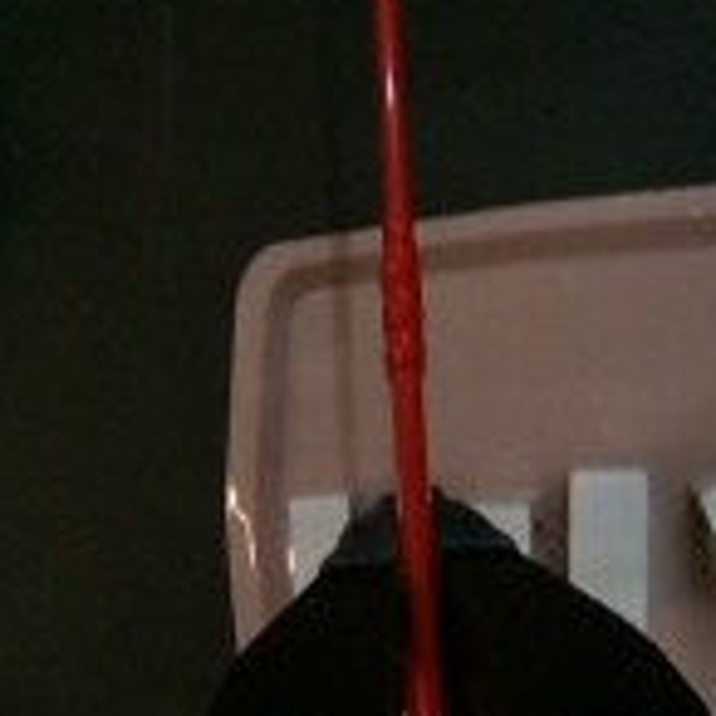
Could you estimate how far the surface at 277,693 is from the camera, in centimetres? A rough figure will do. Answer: 8 cm
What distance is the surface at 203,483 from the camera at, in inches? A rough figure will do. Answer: 12 in
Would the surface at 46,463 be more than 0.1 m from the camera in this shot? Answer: Yes
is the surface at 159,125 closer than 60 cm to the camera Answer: Yes
